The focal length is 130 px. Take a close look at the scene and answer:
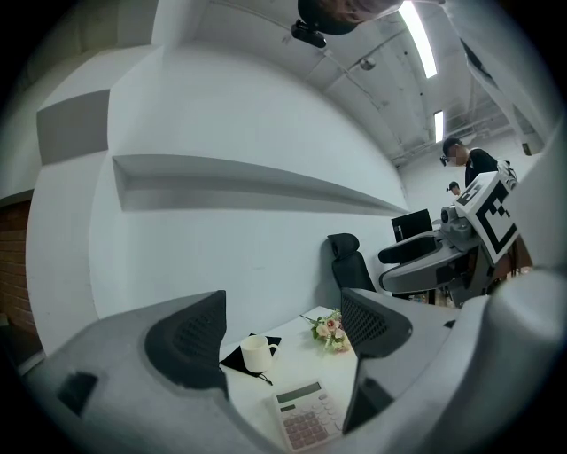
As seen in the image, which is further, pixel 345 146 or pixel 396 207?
pixel 396 207

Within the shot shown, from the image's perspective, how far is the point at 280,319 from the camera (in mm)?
596

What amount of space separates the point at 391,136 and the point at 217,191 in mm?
4039

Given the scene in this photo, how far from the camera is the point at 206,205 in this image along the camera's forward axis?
1.796ft

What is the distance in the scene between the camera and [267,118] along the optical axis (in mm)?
658

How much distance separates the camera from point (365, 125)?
7.060 feet

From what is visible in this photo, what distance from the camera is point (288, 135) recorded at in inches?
27.99

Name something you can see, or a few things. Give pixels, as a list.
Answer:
- calculator (305, 417)

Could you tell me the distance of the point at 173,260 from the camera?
427 mm

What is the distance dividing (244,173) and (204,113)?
0.347 meters

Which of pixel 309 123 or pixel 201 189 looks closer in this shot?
pixel 201 189

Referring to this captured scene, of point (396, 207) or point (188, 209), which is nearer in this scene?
point (188, 209)

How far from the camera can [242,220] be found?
24.61 inches

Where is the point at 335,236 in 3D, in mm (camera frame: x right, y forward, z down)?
(340, 843, 74)

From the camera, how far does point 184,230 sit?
1.563ft

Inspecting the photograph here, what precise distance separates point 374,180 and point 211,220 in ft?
5.908

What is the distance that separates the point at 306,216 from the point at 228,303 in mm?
654

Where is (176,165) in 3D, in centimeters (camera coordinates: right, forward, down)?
(-41.3, 41.5, -23.2)
